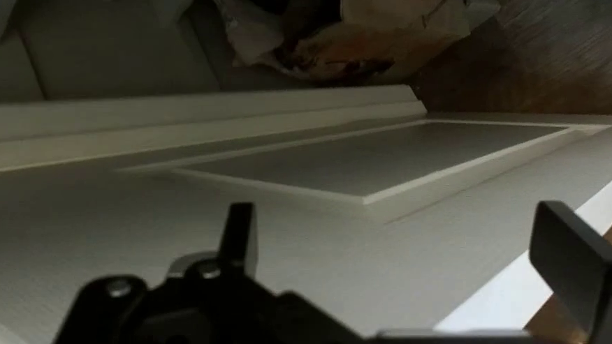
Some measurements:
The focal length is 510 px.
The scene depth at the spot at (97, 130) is 613mm.
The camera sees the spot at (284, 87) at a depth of 1041mm.
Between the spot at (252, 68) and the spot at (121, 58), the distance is 253mm.
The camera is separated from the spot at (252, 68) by 1007mm.
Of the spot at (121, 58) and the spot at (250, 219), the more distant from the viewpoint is the spot at (121, 58).
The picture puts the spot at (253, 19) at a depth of 883mm.
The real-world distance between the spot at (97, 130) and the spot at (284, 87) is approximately 491mm.
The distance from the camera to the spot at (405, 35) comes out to 844mm.
